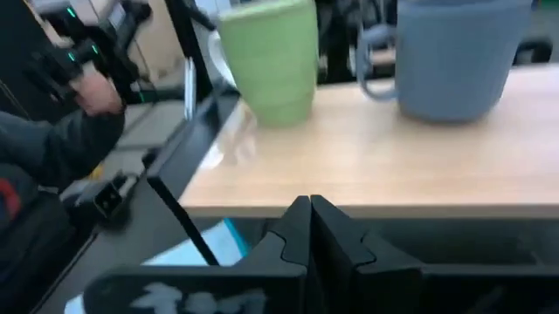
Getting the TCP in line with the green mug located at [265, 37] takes 23 mm to the left and 66 mm up.
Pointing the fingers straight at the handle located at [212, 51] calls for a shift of 82 mm to the left and 57 mm up.
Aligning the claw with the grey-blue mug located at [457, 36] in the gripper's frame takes 108 mm to the right and 66 mm up.
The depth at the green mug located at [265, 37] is 221 mm.
